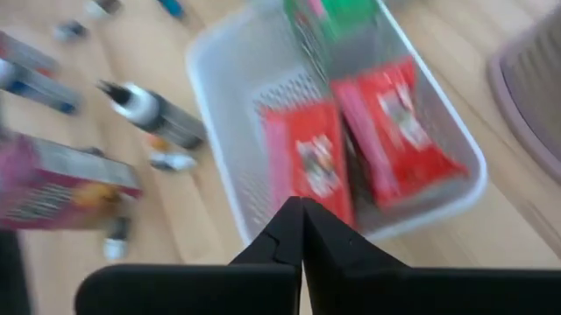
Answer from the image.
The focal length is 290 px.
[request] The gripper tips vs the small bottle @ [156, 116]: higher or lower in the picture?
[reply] lower
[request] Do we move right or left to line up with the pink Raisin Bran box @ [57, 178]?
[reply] left
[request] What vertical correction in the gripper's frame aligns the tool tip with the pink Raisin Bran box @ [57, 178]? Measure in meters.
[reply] 0.042 meters down
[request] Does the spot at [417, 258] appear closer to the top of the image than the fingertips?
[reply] no
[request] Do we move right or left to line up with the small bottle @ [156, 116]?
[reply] left
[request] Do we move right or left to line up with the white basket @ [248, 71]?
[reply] left
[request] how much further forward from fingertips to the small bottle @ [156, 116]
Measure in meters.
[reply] ~0.143 meters
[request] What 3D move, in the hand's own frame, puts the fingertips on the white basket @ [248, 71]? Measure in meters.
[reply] 0.040 meters left; 0.039 meters up; 0.191 meters forward
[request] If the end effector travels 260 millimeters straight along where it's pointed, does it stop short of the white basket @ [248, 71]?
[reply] no
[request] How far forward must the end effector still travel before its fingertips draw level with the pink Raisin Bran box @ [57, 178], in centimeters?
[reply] ~11.8 centimeters
